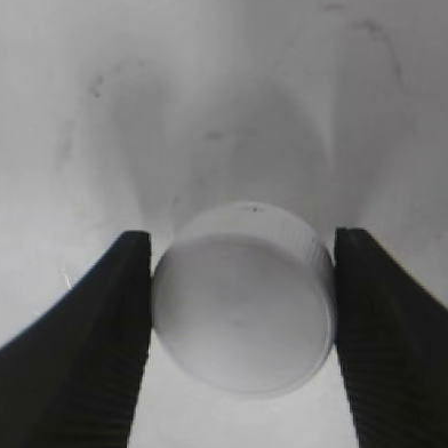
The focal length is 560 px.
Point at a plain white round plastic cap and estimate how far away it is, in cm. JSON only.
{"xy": [244, 310], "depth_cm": 11.4}
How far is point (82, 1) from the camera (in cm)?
11.7
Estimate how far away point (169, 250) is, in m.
0.116
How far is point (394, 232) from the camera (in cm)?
12.4
